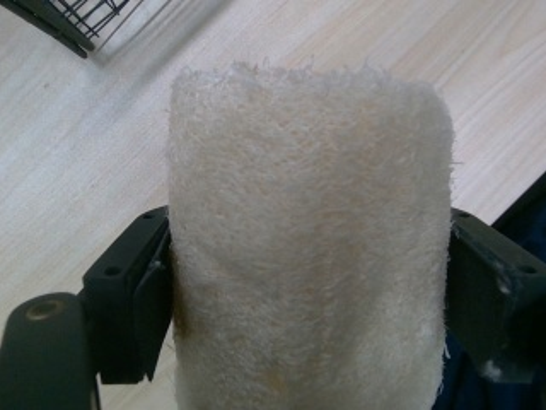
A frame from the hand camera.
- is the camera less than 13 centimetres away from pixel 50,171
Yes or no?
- no
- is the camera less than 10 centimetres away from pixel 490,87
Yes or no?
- no
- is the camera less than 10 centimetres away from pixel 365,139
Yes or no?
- yes
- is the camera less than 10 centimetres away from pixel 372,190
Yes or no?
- yes
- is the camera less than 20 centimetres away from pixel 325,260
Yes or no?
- yes
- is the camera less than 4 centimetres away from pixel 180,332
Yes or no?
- no
